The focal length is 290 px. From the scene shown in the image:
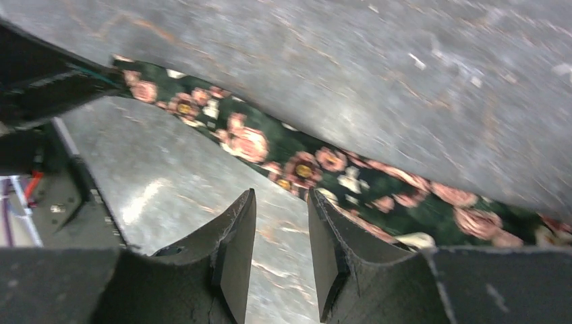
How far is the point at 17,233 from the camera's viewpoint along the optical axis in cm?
36.3

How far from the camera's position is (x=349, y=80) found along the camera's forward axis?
19.1 cm

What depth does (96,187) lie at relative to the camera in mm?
304

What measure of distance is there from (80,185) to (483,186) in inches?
14.25

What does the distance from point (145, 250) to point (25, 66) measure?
6.77 inches

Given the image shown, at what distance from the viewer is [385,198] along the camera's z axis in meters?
0.179

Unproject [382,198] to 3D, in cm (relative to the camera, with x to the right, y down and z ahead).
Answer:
(6.1, 2.2, 17.9)

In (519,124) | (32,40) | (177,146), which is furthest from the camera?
(177,146)

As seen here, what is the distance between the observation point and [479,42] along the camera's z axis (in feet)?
0.524

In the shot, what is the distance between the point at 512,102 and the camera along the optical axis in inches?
6.06

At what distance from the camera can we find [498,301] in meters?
0.030

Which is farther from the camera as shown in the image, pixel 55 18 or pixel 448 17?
pixel 55 18

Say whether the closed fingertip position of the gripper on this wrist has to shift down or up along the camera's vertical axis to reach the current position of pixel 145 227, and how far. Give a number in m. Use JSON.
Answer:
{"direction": "down", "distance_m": 0.044}

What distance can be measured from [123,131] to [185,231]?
12.1cm

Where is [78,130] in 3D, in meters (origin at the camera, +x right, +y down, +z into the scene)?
(-0.226, -0.035, 0.317)

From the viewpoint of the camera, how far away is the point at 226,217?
0.105m

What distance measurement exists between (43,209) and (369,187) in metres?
0.363

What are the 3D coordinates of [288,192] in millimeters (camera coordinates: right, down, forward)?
(3, 21, 210)

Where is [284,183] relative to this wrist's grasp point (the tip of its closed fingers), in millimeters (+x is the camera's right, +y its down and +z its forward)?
(1, -2, 59)

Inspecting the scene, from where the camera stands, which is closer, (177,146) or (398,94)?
(398,94)

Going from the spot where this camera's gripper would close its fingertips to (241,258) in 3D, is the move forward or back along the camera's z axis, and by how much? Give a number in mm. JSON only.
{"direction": "back", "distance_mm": 53}

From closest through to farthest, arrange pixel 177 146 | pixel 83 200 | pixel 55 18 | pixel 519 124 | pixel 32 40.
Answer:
pixel 519 124 → pixel 32 40 → pixel 177 146 → pixel 83 200 → pixel 55 18

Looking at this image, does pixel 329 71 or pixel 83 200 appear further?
pixel 83 200

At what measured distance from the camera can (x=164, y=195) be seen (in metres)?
0.262

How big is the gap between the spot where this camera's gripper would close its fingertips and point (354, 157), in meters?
0.064

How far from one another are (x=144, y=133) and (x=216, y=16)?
0.125m
